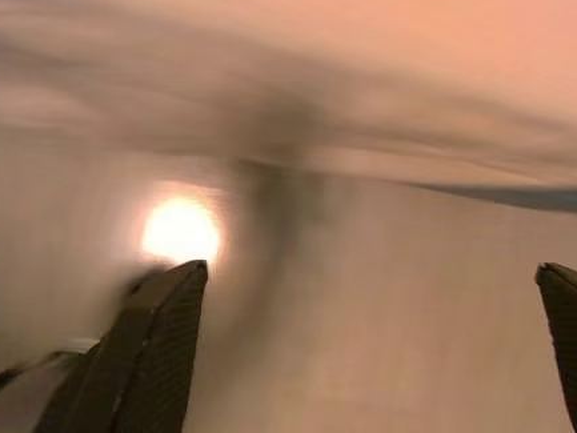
The point at x=573, y=277 nearer to the lens than the point at x=209, y=71? Return a boolean.
True
How far is the point at x=121, y=224 from me, looking through this camera? Reply in plain English.
Estimated at 0.639 metres.
Say whether the point at x=320, y=17 sits closer to the lens than the point at x=143, y=299 does. Return a boolean.
False
Could you check which is nearer to the camera, the point at x=271, y=17 or the point at x=432, y=300? Reply in plain English.
The point at x=271, y=17 is closer.
How far apart are the point at x=271, y=17 and the point at x=573, y=277 in real space, point to point? Reply in plain English.
0.153 metres or so.
